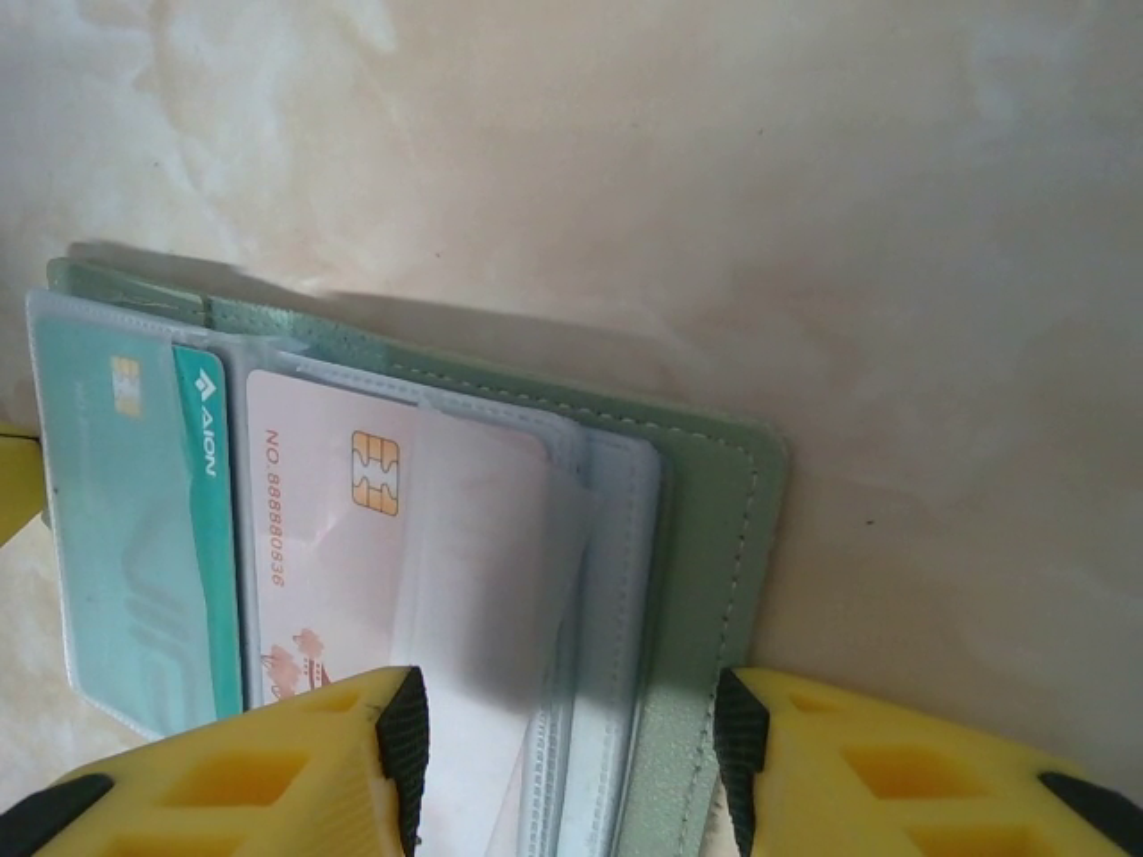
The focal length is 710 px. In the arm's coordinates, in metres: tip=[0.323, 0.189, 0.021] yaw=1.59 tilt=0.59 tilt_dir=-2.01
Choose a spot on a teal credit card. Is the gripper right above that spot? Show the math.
Teal credit card: pixel (133, 402)
Where the gripper would land: (594, 683)
Gap right in the image ≈ -0.090 m
Gap up in the image ≈ 0.034 m
Image right, in the arm's axes = (cos(yaw), sin(yaw)) = (cos(1.59), sin(1.59)) = (-0.019, 1.000)
Image up, in the arm's axes = (-sin(yaw), cos(yaw)) = (-1.000, -0.019)
Move = gap right * image right + gap up * image up = -0.090 * (-0.019, 1.000) + 0.034 * (-1.000, -0.019) = (-0.032, -0.091) m
Goal = tip + move = (0.323, 0.189) + (-0.032, -0.091) = (0.291, 0.098) m
Distance to move = sqrt((-0.032)^2 + (-0.091)^2) = 0.096 m
Lined up (within 0.02 m)? 0.096 >= 0.02, so no
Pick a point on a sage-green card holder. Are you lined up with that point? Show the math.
Sage-green card holder: pixel (724, 465)
Where the gripper would land: (594, 683)
Gap right in the image ≈ 0.017 m
Gap up in the image ≈ 0.033 m
Image right, in the arm's axes = (cos(yaw), sin(yaw)) = (cos(1.59), sin(1.59)) = (-0.019, 1.000)
Image up, in the arm's axes = (-sin(yaw), cos(yaw)) = (-1.000, -0.019)
Move = gap right * image right + gap up * image up = 0.017 * (-0.019, 1.000) + 0.033 * (-1.000, -0.019) = (-0.033, 0.016) m
Goal = tip + move = (0.323, 0.189) + (-0.033, 0.016) = (0.290, 0.205) m
Distance to move = sqrt((-0.033)^2 + 0.016^2) = 0.037 m
Lined up (within 0.02 m)? 0.037 >= 0.02, so no
